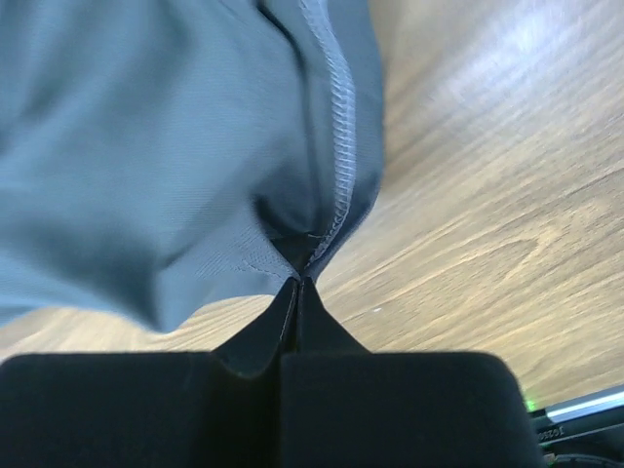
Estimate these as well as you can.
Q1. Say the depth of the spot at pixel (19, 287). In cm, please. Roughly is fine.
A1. 21 centimeters.

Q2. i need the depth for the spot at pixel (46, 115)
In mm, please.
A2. 169 millimeters.

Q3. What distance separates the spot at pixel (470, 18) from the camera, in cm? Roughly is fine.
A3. 12 centimeters.

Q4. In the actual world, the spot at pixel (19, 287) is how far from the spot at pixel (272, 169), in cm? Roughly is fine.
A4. 17 centimeters.

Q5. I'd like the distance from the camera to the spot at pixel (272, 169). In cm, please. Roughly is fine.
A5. 17 centimeters.

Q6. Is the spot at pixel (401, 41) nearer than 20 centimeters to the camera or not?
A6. Yes.

